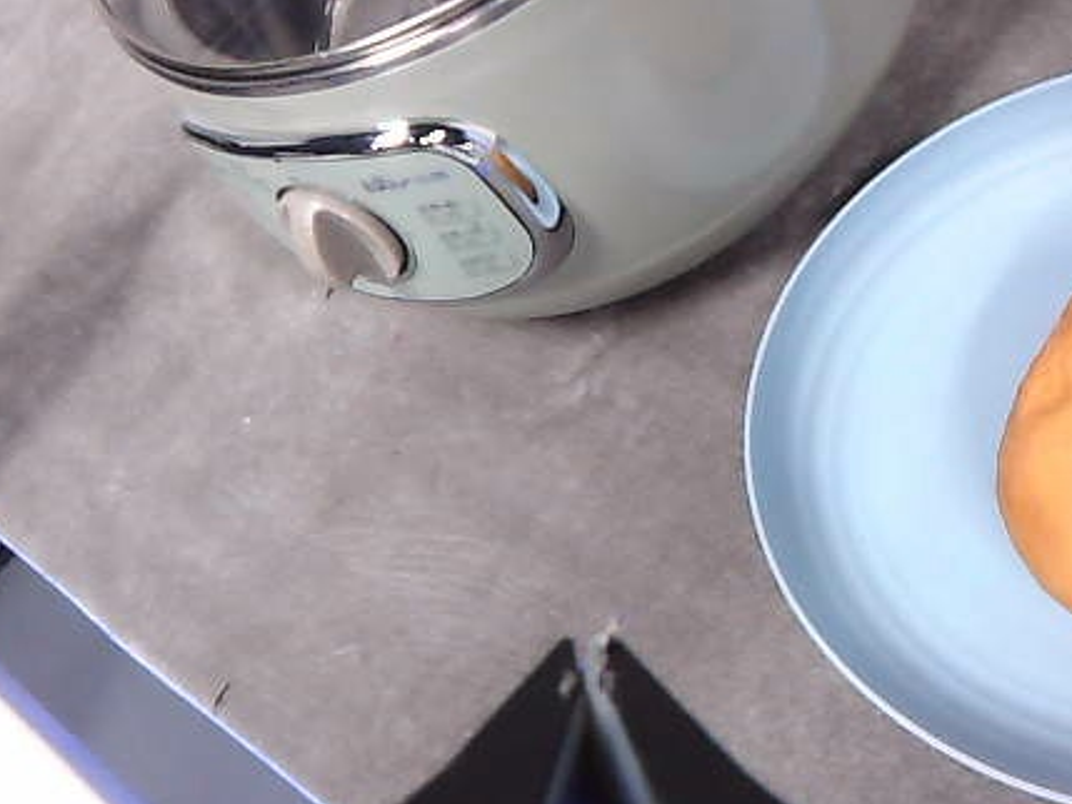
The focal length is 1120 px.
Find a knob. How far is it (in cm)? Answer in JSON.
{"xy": [346, 243], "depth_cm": 32.1}
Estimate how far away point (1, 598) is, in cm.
144.1
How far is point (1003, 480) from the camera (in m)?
0.263
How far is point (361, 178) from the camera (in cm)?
29.9
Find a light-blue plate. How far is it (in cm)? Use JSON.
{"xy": [915, 310], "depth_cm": 33.0}
